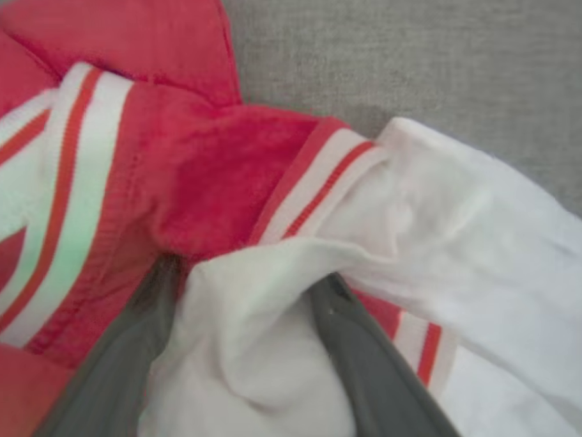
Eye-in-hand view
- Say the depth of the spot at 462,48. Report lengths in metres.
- About 0.113 metres.
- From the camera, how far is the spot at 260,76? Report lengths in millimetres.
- About 112 millimetres.
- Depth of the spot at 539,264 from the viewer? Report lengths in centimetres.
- About 10.6 centimetres.
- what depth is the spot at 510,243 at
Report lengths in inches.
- About 4.1 inches.
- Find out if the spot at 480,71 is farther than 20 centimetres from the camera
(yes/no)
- No.
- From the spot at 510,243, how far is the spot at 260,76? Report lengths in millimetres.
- About 98 millimetres.
